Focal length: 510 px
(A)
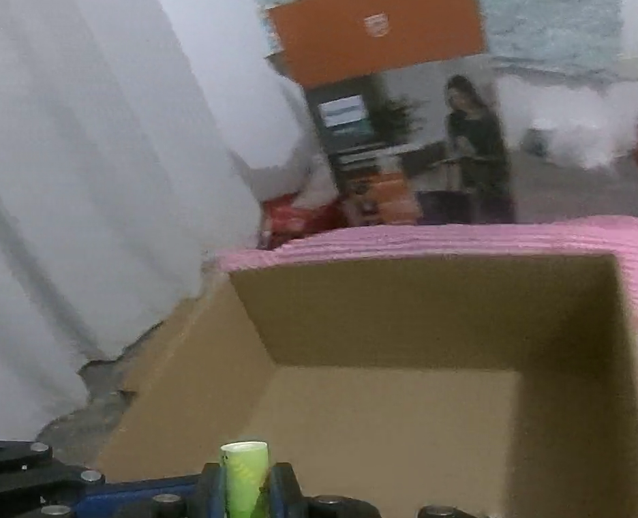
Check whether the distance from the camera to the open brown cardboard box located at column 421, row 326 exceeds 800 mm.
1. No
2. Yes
1.
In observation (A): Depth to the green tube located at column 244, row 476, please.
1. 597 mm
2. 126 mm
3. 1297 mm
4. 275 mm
2.
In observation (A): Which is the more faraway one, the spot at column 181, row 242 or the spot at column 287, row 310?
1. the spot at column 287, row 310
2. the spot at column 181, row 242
2.
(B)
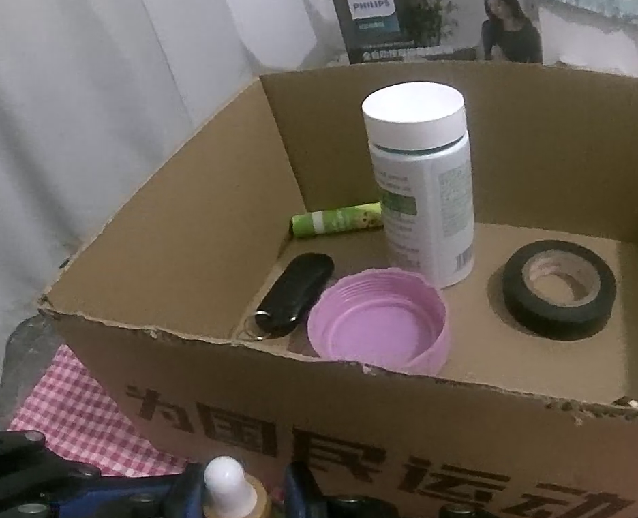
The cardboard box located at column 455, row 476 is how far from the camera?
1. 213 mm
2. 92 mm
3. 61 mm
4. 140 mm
4.
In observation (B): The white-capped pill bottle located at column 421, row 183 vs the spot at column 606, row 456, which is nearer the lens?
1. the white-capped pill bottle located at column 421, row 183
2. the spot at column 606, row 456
2.
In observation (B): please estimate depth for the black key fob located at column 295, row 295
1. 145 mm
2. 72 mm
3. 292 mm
3.
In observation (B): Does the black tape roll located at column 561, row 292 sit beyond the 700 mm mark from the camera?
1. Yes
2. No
2.
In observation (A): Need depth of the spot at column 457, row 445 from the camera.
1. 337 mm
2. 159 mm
1.
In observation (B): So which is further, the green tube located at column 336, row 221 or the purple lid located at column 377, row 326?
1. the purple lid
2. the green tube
2.
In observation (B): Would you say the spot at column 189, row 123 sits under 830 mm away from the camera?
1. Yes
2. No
2.
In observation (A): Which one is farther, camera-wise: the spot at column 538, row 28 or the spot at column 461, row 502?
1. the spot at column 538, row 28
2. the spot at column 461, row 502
1.
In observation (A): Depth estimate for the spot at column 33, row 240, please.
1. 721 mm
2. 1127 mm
2.
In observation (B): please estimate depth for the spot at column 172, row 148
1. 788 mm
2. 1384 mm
2.
